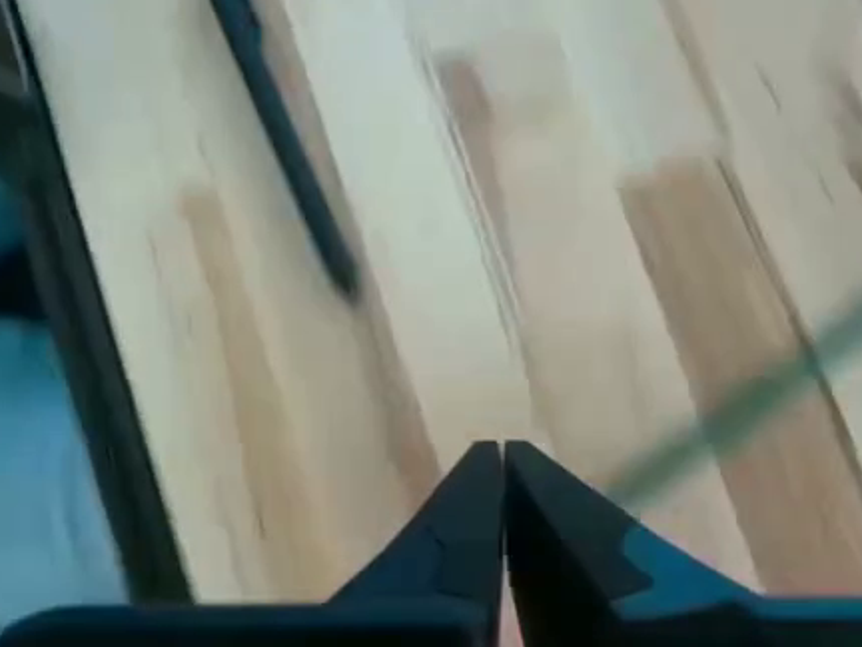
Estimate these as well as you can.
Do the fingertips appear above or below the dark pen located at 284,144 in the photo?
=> In the photo, the fingertips are below the dark pen located at 284,144.
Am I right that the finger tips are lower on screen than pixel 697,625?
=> No.
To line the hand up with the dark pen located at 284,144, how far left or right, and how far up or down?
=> Pointing the fingers straight at the dark pen located at 284,144 calls for a shift of 66 millimetres left and 46 millimetres up.
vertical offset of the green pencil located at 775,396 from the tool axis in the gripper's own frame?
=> The TCP, moving up or down in the gripper's frame to center on the green pencil located at 775,396, needs to go 30 millimetres down.
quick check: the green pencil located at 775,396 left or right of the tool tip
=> To bring the tool in line with the green pencil located at 775,396, nudge it right.
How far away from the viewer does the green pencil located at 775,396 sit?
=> The picture puts the green pencil located at 775,396 at a depth of 208 millimetres.
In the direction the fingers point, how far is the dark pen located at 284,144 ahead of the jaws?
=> The remaining forward travel before the fingers are even with the dark pen located at 284,144 is 137 millimetres.
